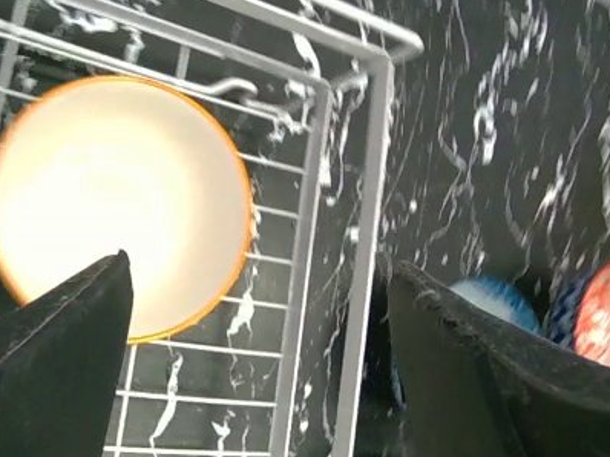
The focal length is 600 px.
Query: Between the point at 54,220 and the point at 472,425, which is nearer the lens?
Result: the point at 472,425
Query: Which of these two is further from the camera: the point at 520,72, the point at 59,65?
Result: the point at 520,72
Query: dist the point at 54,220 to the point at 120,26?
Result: 15.4cm
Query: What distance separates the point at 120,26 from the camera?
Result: 34.2cm
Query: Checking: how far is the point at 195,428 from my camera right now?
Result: 35.6cm
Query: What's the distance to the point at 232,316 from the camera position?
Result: 37.1cm
